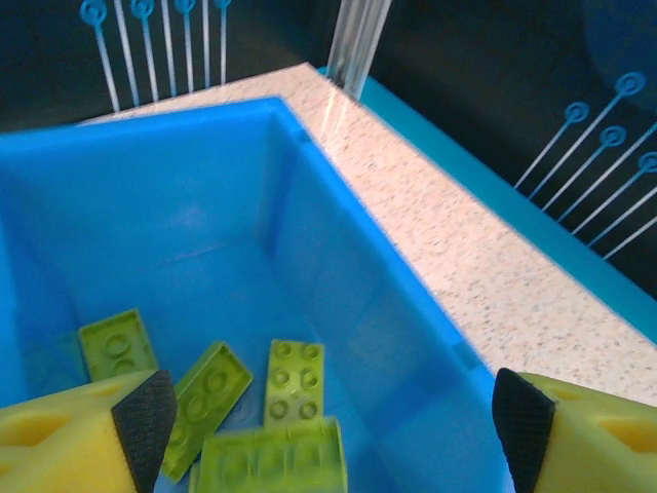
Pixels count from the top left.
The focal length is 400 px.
If the gripper needs to reach the green brick seen at (115, 343), does it go left or right from the camera's viewpoint?
[A] left [B] right
A
If the photo were rotated 180 degrees, which side of the green brick seen at (115, 343) would the lime-green brick seen at (295, 374) be on, right or left?
[A] left [B] right
A
In a per-half count of items, which half's total, left or right, does the shallow blue plastic tray seen at (208, 220) not add to?
[A] left [B] right
B
